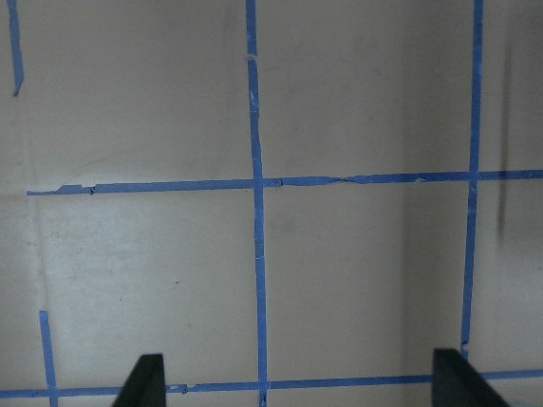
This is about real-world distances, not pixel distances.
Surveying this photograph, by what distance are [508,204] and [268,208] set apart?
26.7 centimetres

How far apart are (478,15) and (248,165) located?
0.287 m

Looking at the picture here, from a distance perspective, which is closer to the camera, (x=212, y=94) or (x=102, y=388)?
(x=212, y=94)

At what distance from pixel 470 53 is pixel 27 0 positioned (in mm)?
460

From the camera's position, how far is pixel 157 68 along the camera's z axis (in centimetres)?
45.6

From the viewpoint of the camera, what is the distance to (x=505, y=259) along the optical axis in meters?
0.506

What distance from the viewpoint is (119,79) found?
456 mm

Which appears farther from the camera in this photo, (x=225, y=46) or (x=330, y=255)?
(x=330, y=255)

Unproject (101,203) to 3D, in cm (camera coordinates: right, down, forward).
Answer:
(-18.5, 0.0, 47.6)

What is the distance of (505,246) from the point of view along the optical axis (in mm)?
503

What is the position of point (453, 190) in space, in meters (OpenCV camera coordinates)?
(0.200, -0.015, 0.490)

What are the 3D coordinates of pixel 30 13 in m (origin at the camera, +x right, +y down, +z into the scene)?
(-0.245, -0.193, 0.442)

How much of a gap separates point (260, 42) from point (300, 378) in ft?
1.245

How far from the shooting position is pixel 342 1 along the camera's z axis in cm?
45.4

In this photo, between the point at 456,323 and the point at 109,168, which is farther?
the point at 456,323

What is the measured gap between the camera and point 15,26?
0.443m

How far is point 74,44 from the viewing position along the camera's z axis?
449 millimetres

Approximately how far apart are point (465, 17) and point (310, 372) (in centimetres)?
42.5

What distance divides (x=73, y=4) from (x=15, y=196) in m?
0.211

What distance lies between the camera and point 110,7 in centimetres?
44.5

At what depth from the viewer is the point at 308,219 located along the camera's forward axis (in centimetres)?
48.9
